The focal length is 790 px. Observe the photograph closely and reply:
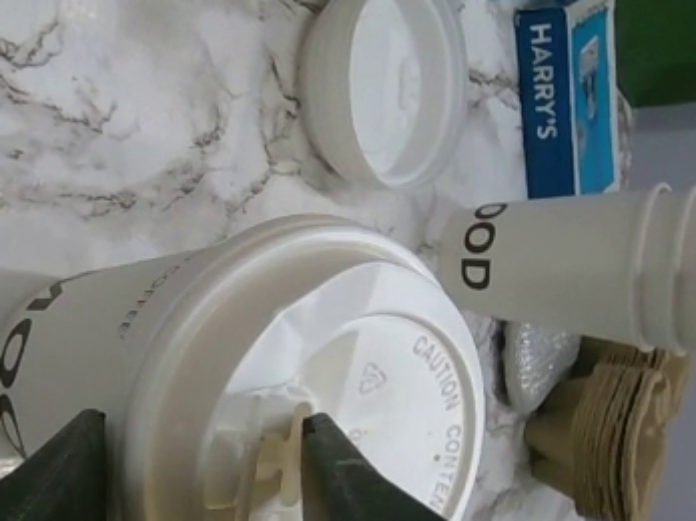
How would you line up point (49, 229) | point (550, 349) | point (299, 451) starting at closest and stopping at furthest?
point (299, 451) → point (49, 229) → point (550, 349)

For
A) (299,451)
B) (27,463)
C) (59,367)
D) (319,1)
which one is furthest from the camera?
(319,1)

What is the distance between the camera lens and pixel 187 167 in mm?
285

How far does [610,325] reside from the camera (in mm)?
423

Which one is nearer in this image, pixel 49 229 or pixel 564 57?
pixel 49 229

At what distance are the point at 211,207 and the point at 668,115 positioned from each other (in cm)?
68.0

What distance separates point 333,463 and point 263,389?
2.3 cm

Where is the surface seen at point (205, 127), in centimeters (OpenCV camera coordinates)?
(-5.3, -4.9, 29.3)

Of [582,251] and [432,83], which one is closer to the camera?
[432,83]

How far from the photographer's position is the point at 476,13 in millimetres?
495

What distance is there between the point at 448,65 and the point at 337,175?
0.243 feet

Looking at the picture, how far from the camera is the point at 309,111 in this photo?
0.336 meters

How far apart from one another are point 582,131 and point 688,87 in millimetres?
219

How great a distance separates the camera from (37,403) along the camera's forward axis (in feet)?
0.582

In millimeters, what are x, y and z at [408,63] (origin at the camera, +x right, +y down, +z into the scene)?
(26, -88, 368)

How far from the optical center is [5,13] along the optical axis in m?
0.218

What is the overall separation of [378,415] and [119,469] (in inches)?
2.15

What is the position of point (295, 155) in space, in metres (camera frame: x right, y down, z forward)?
(-0.023, -0.045, 0.343)

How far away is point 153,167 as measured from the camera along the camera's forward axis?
0.270m

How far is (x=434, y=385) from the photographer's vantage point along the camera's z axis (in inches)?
6.62

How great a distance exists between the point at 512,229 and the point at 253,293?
33.1cm

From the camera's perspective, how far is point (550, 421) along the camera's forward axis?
1.995ft
